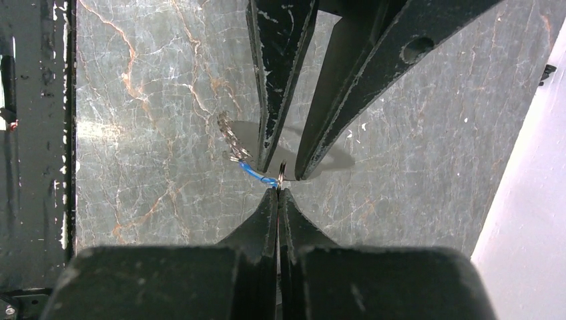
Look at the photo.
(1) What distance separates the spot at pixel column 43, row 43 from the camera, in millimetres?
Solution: 267 millimetres.
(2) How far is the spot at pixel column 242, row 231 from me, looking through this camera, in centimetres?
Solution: 9 centimetres.
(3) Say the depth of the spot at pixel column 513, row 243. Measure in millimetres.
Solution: 557 millimetres.
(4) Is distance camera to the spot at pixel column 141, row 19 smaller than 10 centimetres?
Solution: No.
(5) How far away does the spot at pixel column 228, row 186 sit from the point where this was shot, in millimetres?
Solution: 372 millimetres.
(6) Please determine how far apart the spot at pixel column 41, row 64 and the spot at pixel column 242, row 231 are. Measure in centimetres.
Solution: 30 centimetres.
